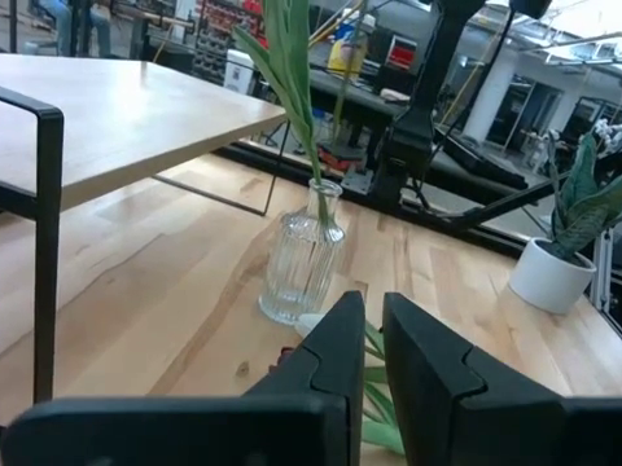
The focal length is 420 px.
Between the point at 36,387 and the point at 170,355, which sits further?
the point at 170,355

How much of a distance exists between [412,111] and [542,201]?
32.9 cm

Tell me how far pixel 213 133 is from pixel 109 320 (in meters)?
0.179

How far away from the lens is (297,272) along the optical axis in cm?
39.3

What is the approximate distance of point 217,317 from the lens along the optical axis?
40.0 centimetres

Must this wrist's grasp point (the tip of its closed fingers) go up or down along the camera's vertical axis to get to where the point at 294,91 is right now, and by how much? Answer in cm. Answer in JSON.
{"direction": "up", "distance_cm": 12.7}

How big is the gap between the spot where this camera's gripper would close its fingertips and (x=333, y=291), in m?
0.398

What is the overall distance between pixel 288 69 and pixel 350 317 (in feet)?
0.879

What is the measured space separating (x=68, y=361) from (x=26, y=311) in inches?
2.55

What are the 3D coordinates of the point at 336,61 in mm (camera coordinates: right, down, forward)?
(99, -661, 1615)

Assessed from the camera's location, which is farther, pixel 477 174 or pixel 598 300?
pixel 477 174

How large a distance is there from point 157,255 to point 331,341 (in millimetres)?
427

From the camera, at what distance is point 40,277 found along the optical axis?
19.7cm

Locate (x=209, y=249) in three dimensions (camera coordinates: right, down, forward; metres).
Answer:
(-0.120, 0.019, 0.508)

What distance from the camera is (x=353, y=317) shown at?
0.289 ft

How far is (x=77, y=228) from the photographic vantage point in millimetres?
473

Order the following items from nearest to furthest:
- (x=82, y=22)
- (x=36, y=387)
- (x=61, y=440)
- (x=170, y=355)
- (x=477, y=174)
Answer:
(x=61, y=440) → (x=36, y=387) → (x=170, y=355) → (x=477, y=174) → (x=82, y=22)

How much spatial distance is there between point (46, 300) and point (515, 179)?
3.714 feet

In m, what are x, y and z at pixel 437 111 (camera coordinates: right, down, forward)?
(0.221, -0.212, 0.721)

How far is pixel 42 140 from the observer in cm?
17.1

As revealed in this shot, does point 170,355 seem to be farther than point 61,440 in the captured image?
Yes

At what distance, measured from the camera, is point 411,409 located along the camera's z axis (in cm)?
7.7

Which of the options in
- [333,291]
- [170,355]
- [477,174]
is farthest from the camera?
[477,174]

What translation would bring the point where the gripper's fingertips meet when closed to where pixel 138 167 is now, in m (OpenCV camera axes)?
(-0.117, -0.058, 0.141)

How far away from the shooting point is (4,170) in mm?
194

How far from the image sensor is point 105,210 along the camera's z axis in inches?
20.62

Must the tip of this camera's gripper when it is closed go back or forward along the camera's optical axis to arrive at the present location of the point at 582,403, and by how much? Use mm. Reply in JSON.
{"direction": "back", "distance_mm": 75}
